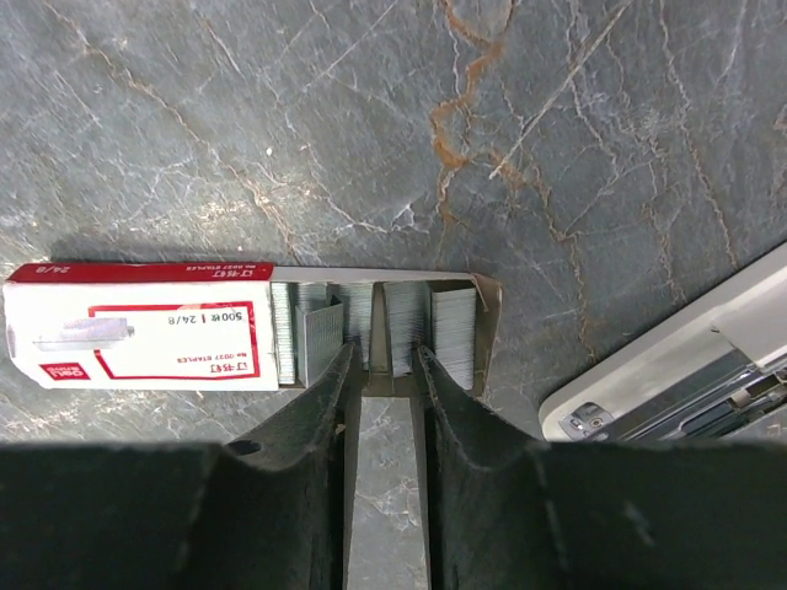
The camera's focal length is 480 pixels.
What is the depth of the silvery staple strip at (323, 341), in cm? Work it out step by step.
Real size ≈ 1.3 cm
Opposite edges: (296, 343), (342, 341)
Apparent size = √((342 - 296)² + (343 - 341)²) = 46 px
Distance from the camera = focal length × real size / apparent size = 480 × 1.3 / 46 = 13.6 cm
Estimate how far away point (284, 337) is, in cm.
14.0
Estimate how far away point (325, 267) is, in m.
0.138
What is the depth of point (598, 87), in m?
0.115
